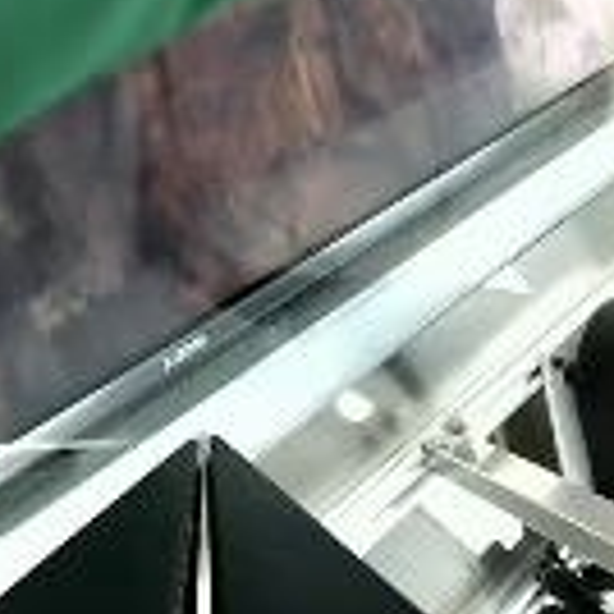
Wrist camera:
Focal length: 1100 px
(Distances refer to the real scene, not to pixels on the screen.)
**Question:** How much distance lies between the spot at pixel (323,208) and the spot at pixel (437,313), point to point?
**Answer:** Approximately 10.3 cm.

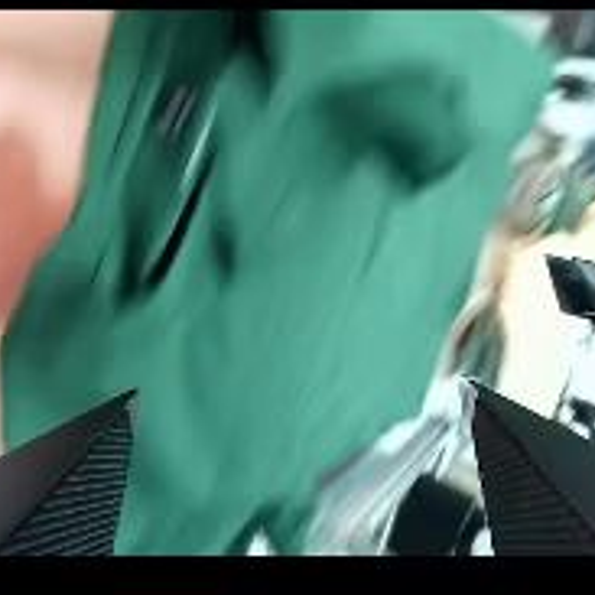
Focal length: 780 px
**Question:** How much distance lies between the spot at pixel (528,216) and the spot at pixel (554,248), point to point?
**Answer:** Approximately 5.8 cm.

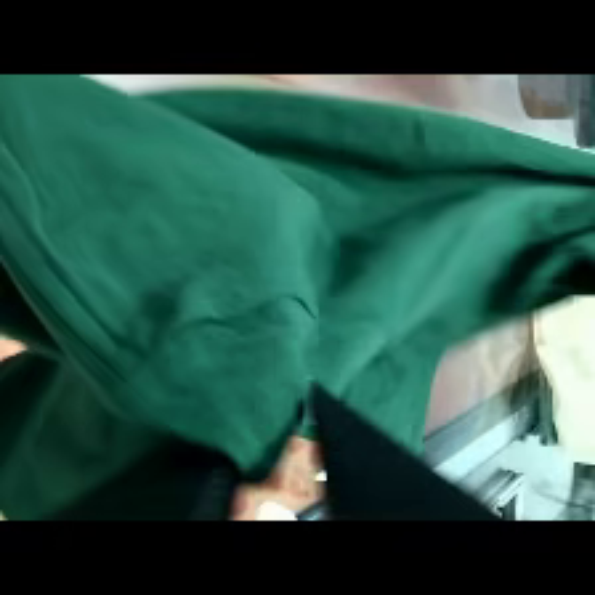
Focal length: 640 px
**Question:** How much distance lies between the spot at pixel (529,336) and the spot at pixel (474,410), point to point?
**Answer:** Approximately 17.7 cm.

